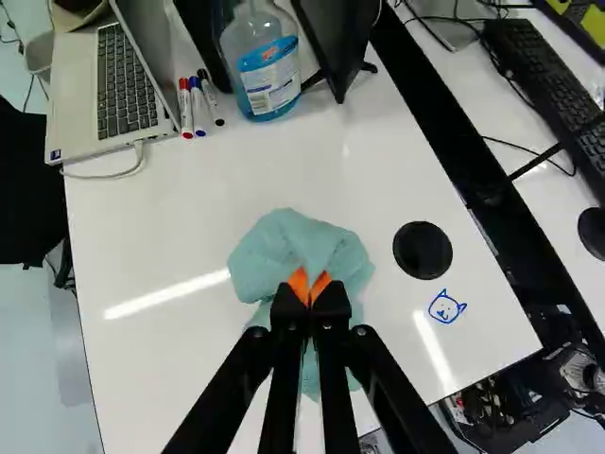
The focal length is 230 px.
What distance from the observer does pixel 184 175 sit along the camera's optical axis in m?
0.37

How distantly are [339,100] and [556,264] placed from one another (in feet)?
1.37

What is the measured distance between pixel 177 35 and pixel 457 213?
0.62 metres

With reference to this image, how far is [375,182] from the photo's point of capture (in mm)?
370

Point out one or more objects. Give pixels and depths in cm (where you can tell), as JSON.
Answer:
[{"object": "blue doodle", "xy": [446, 306], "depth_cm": 32.1}, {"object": "green towel", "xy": [275, 248]}, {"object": "desk", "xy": [162, 227], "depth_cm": 35.1}]

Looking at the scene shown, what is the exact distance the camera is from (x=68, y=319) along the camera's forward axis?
105.5 cm

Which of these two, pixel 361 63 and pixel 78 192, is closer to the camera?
pixel 361 63

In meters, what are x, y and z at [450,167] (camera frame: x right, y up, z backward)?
(0.236, 0.114, -0.382)

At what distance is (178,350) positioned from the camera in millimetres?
307

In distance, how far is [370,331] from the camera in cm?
12.5

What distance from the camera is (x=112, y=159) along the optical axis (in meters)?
0.38

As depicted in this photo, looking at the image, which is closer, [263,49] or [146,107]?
[263,49]

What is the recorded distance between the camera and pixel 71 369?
1.00 m

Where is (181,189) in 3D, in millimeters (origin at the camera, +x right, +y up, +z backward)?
(-208, 74, -367)

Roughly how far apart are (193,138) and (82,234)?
0.752ft

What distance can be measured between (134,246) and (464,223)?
50.9 cm

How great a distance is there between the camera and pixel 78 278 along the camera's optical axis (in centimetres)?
33.1

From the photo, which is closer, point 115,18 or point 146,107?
point 146,107
